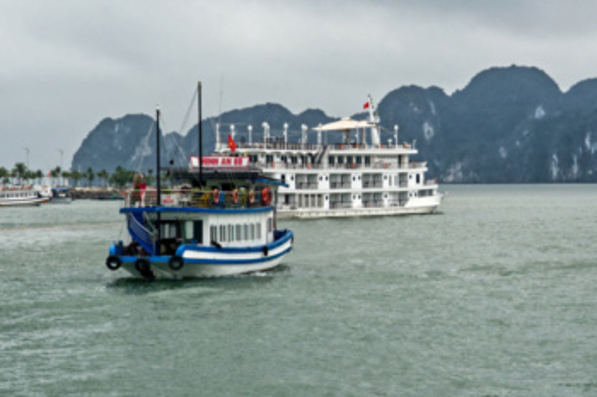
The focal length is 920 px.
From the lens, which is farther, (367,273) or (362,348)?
(367,273)

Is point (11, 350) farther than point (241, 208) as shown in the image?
No

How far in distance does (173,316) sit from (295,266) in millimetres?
20450

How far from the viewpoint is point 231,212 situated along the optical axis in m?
52.2

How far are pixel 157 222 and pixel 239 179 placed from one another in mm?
8887

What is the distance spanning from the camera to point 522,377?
28831 millimetres

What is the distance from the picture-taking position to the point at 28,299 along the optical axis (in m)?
47.6

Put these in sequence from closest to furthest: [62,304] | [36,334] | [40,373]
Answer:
[40,373] < [36,334] < [62,304]

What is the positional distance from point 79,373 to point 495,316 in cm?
1927

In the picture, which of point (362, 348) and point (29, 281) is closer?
point (362, 348)

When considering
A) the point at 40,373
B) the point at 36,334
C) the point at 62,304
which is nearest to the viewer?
the point at 40,373

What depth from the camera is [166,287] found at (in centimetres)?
5087

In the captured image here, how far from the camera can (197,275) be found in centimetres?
5275

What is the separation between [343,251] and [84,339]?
1523 inches

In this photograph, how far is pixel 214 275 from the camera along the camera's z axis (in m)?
53.2

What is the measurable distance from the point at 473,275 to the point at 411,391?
30933 millimetres

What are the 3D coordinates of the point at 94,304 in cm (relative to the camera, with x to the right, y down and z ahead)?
(-982, 510, 4532)

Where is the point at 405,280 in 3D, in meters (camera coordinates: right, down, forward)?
(6.32, 4.85, 54.46)

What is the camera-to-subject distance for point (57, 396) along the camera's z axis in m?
27.3

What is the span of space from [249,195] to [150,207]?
6603mm

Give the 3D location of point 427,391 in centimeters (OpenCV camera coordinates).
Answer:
(381, 569, 2728)

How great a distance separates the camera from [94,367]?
31.2 metres

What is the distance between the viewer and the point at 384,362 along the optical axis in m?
31.4
